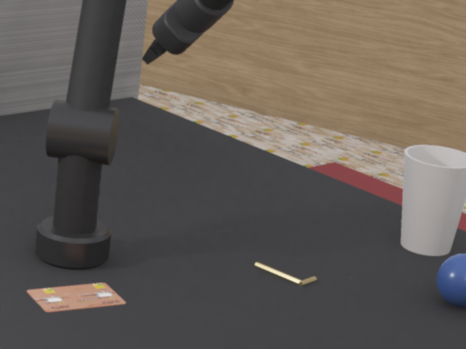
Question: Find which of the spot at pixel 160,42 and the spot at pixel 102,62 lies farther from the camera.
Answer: spot at pixel 160,42

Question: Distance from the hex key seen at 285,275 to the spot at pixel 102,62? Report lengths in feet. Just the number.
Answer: 1

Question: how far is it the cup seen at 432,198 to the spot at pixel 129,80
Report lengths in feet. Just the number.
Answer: 2

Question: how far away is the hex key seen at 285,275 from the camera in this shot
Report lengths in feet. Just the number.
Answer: 5

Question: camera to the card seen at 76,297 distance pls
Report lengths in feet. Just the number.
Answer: 5

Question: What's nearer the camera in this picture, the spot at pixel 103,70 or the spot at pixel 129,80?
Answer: spot at pixel 103,70

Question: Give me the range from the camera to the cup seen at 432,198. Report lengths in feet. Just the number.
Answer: 6

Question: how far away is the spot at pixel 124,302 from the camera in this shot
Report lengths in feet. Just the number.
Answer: 5

